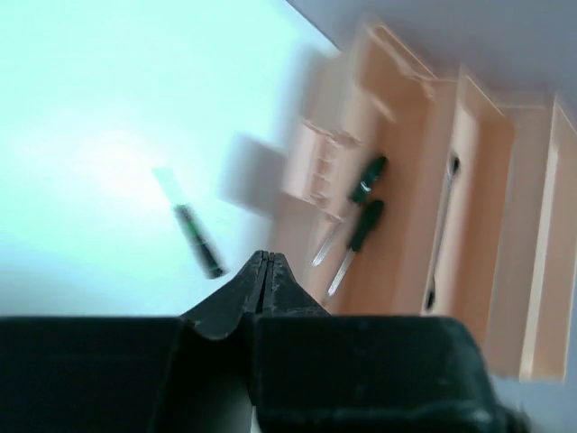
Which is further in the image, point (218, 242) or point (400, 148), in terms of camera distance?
point (400, 148)

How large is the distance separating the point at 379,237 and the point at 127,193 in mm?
378

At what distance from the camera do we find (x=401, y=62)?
1.650ft

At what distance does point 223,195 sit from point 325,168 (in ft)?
0.441

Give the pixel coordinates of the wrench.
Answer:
(442, 230)

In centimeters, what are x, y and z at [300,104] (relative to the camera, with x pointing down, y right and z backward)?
(-16.8, 2.8, -51.3)

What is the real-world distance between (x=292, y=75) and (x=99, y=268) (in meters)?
0.357

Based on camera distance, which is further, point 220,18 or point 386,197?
point 386,197

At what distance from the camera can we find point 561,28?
0.418 metres

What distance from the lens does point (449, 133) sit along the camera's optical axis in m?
0.451

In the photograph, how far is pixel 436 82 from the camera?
493mm

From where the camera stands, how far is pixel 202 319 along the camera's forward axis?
7.8 cm

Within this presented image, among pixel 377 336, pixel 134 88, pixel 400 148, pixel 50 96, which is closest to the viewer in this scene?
pixel 377 336

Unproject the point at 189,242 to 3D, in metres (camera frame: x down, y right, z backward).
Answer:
(0.027, -0.110, -0.422)

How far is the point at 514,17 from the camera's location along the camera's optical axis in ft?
1.391

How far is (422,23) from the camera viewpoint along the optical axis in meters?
0.471

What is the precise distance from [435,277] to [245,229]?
270 mm

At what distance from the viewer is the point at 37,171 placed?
335 millimetres
